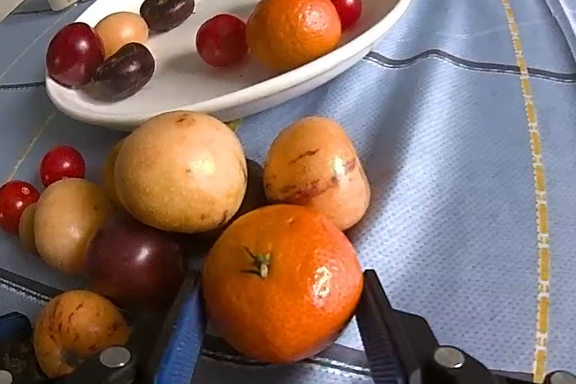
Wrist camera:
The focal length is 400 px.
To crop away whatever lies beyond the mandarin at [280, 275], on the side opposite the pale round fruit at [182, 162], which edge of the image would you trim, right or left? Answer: right
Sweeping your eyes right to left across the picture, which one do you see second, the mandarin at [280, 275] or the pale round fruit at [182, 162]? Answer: the pale round fruit
